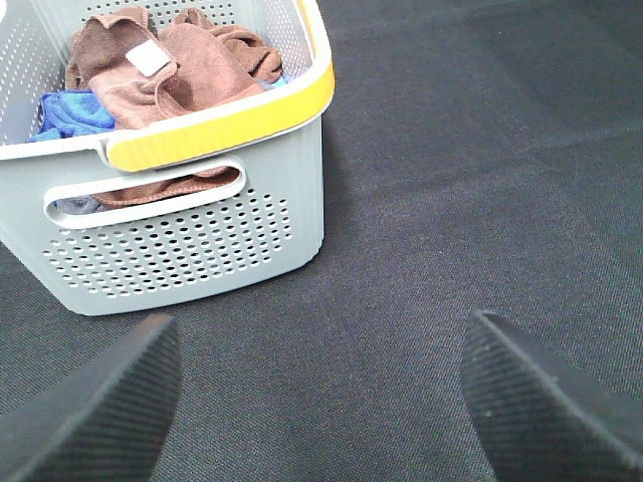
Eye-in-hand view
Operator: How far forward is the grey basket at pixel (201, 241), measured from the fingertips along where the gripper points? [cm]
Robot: 23.3 cm
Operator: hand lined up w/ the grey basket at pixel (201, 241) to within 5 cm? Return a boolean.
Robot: False
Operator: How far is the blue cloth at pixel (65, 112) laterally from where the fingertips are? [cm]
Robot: 23.4 cm to the left
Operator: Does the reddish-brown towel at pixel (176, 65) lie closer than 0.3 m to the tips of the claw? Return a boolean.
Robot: False
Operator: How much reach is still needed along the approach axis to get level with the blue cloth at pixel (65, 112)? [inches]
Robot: 14.9 in
